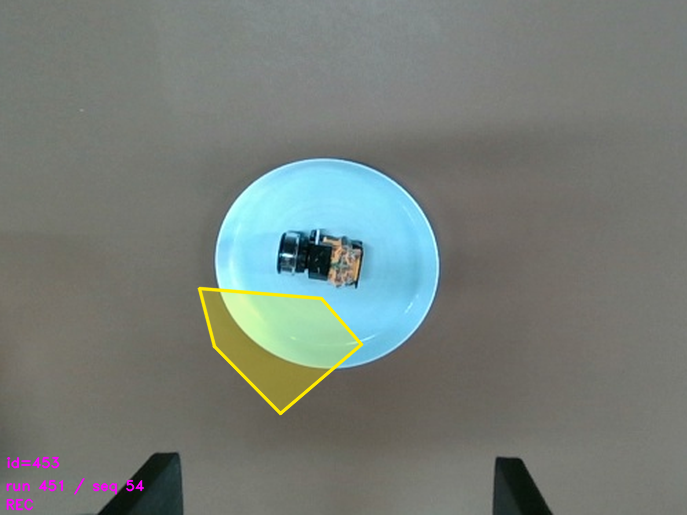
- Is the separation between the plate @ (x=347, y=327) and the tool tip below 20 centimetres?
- No.
